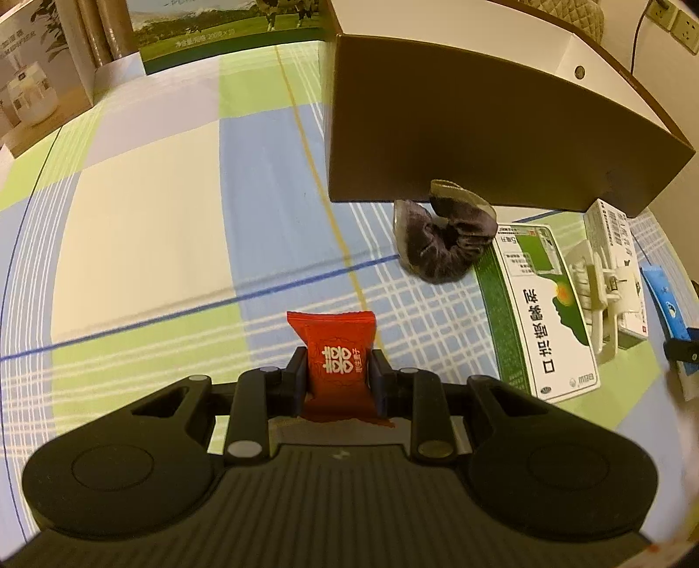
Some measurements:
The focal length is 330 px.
Q: Please estimate how far the brown cardboard box located at (480, 130) lies from the dark scrunchie located at (441, 244).
A: 0.02 meters
B: 0.07 meters
C: 0.04 meters
D: 0.01 meters
A: B: 0.07 meters
Q: Which sits closer to the camera, the dark scrunchie located at (441, 244) or the red candy packet located at (338, 362), in this frame?
A: the dark scrunchie
B: the red candy packet
A: B: the red candy packet
Q: Between the surface at (313, 399) and the brown cardboard box located at (480, 130), which is nearer the lens?
A: the surface at (313, 399)
B: the brown cardboard box located at (480, 130)
A: A: the surface at (313, 399)
Q: What's the range from the camera to the surface at (434, 8)?
A: 0.26 meters
B: 0.12 meters
A: A: 0.26 meters
Q: Compute the depth of the surface at (405, 269) in camera coordinates.
A: 0.19 meters
B: 0.08 meters
C: 0.13 meters
A: A: 0.19 meters
Q: For this image, is the surface at (295, 218) less than 0.5 meters away from the camera?
A: Yes
B: No
A: A: Yes
